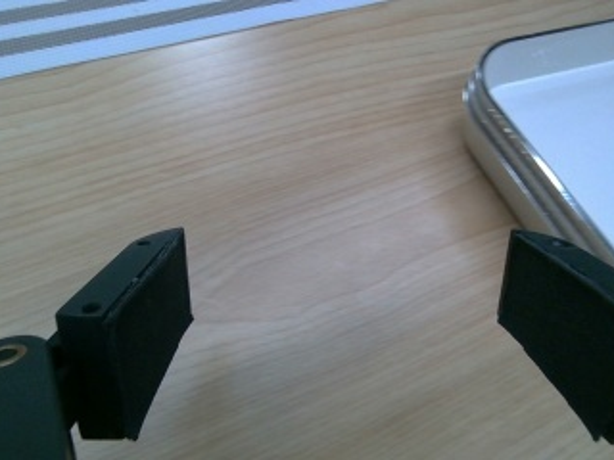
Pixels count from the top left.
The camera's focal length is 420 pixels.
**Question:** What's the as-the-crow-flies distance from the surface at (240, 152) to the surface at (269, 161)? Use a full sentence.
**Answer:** The real-world distance between the surface at (240, 152) and the surface at (269, 161) is approximately 1.2cm.

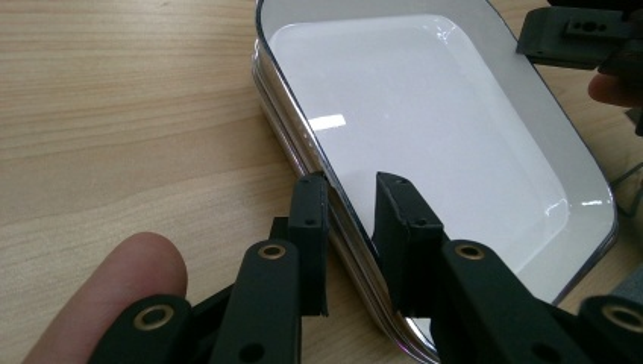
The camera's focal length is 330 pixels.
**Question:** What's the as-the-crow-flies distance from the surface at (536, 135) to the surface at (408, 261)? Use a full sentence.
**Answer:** The real-world distance between the surface at (536, 135) and the surface at (408, 261) is approximately 16.5cm.

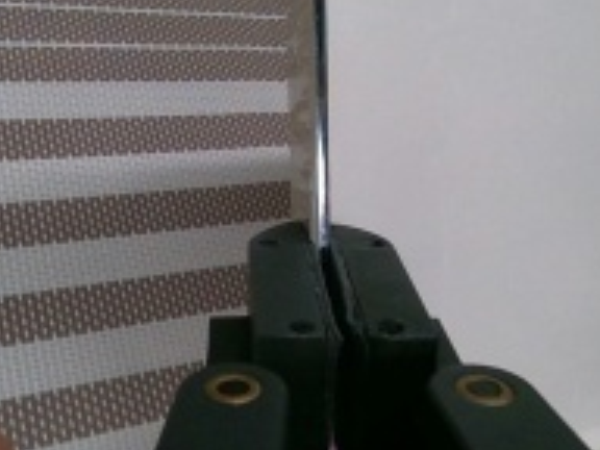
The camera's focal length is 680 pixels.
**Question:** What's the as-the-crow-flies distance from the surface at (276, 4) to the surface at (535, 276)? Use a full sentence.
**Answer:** The real-world distance between the surface at (276, 4) and the surface at (535, 276) is approximately 11.9cm.

